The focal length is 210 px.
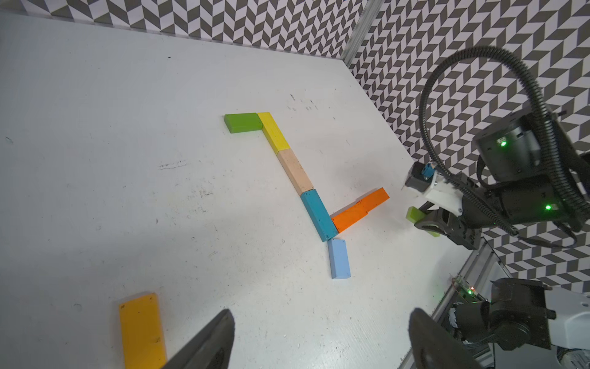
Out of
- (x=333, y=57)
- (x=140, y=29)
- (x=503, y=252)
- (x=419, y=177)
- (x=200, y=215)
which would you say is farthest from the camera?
(x=333, y=57)

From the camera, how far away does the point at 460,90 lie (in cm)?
55.9

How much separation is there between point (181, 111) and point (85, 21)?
0.214 metres

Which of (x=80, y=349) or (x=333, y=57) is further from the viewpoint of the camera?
(x=333, y=57)

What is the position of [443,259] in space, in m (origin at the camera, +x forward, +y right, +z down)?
(0.484, 0.307, 0.137)

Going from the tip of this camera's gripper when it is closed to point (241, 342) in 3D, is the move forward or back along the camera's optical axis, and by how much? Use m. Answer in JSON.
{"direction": "forward", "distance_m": 0.149}

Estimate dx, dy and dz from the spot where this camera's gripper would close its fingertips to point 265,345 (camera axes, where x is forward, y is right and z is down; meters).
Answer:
(0.157, -0.057, 0.121)

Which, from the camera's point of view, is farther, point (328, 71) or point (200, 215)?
point (328, 71)

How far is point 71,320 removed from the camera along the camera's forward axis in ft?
0.640

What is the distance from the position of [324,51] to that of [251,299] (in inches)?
29.12

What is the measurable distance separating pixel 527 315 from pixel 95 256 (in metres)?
0.545

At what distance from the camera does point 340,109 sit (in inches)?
23.35

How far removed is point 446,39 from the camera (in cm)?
55.5

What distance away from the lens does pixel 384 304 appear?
1.167ft

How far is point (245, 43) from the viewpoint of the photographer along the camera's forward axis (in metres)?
0.528

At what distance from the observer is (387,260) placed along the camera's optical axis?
40.6cm

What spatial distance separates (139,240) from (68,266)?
0.058m

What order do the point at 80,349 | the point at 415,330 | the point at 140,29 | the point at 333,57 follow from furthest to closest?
1. the point at 333,57
2. the point at 140,29
3. the point at 80,349
4. the point at 415,330

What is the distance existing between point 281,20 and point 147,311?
63.9cm

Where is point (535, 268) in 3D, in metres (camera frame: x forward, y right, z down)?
(0.534, 0.582, 0.174)

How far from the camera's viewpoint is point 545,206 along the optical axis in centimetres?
23.0

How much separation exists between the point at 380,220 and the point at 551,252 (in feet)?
1.475

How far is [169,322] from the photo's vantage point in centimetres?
22.5

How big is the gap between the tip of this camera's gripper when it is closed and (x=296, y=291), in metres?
0.220

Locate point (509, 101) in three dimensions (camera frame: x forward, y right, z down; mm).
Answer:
(494, 473, -216)

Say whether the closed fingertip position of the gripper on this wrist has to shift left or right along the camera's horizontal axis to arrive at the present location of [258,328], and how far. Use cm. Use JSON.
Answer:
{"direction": "left", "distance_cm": 6.6}

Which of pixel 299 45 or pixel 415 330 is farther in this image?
pixel 299 45
